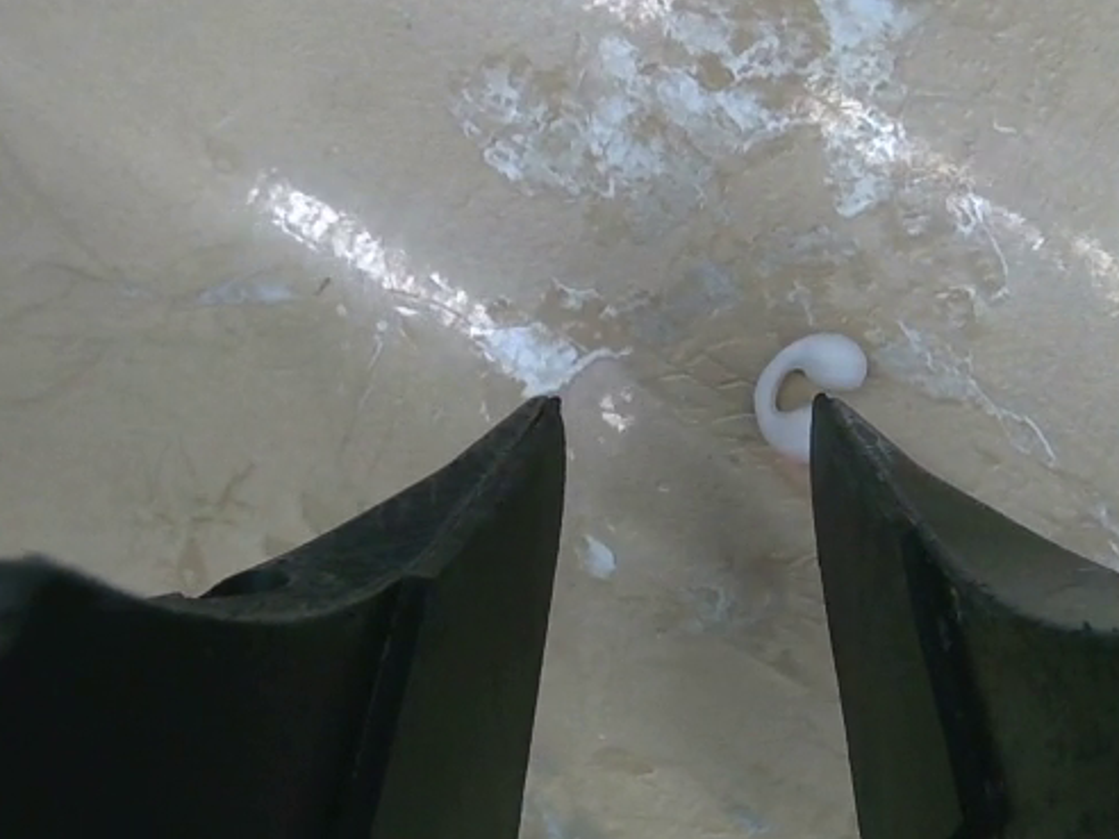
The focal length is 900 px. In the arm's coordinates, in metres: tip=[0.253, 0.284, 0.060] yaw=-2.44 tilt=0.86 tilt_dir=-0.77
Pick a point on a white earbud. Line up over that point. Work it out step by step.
White earbud: at (829, 358)
Spot straight below the gripper: (712, 386)
Gap right in the image ~ 0.025 m
Gap up in the image ~ 0.006 m
Image right, in the arm's axes = (cos(yaw), sin(yaw)) = (cos(-2.44), sin(-2.44)) = (-0.764, -0.645)
Image up, in the arm's axes = (-sin(yaw), cos(yaw)) = (0.645, -0.764)
Move = gap right * image right + gap up * image up = 0.025 * (-0.764, -0.645) + 0.006 * (0.645, -0.764) = (-0.015, -0.021) m
Target = tip + move = (0.253, 0.284) + (-0.015, -0.021) = (0.238, 0.263) m
Distance to move = sqrt((-0.015)**2 + (-0.021)**2) = 0.026 m
Lined up before moving (within 0.02 m)? 0.026 >= 0.02, so no
